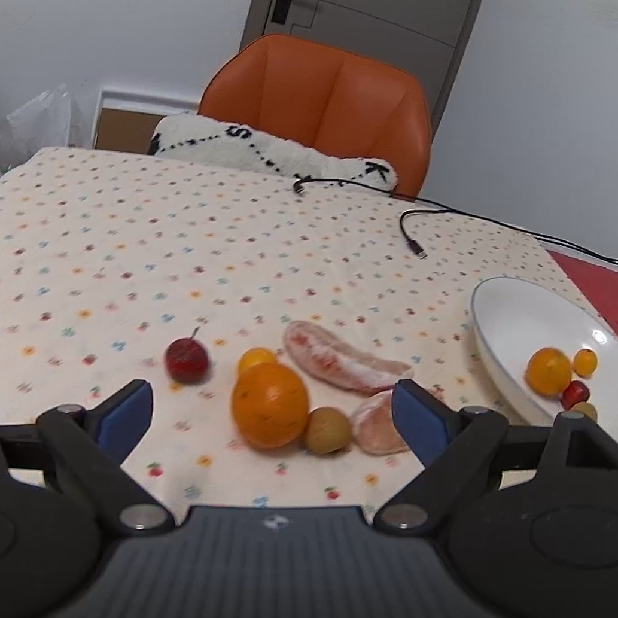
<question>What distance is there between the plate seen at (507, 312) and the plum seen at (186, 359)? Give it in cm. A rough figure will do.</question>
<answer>29 centimetres</answer>
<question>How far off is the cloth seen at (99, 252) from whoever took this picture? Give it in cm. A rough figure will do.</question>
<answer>32 centimetres</answer>
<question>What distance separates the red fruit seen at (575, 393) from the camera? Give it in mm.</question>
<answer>277 millimetres</answer>
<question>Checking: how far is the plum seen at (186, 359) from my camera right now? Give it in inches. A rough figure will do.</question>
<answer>9 inches</answer>
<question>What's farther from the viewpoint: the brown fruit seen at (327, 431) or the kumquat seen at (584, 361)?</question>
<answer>the kumquat</answer>
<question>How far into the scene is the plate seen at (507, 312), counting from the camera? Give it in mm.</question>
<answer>363 millimetres</answer>
